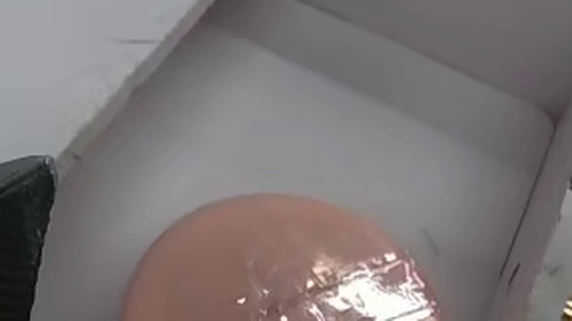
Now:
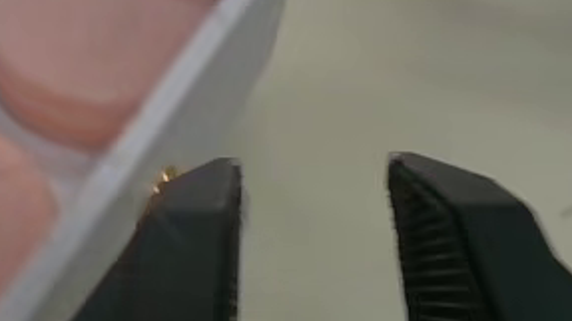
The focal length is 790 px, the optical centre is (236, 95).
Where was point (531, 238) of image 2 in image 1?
on the gripper
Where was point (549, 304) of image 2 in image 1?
on the gripper
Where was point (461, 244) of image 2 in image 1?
on the gripper
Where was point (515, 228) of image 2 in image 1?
on the gripper
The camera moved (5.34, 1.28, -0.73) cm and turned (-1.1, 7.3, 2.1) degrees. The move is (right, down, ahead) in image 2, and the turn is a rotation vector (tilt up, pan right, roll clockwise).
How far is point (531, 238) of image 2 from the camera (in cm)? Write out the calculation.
In image 1: it moves with the camera, so can't triangulate
Depth by eye ≈ 7.3 cm
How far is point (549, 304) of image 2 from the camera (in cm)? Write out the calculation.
In image 1: it moves with the camera, so can't triangulate
Depth by eye ≈ 6.6 cm
